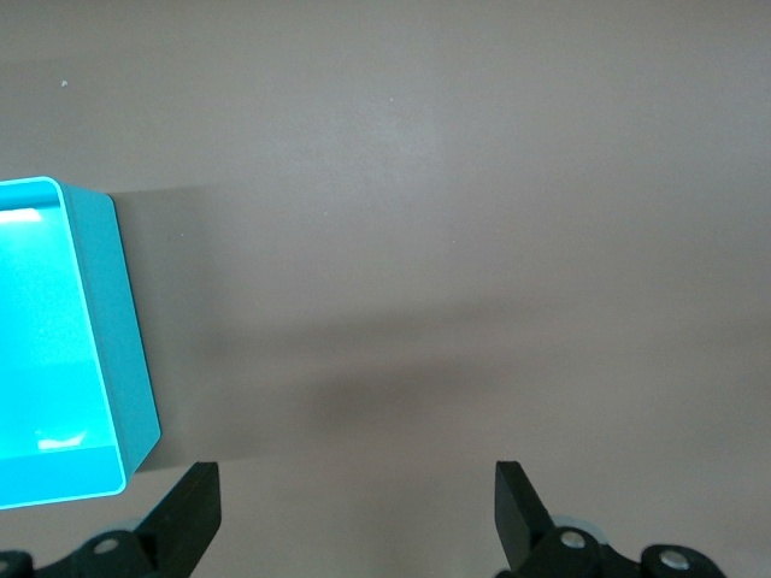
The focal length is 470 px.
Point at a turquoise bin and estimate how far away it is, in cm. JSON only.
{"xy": [78, 418], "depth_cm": 57.0}
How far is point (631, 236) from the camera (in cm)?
54.3
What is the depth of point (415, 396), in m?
0.57
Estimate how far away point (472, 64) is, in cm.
50.7
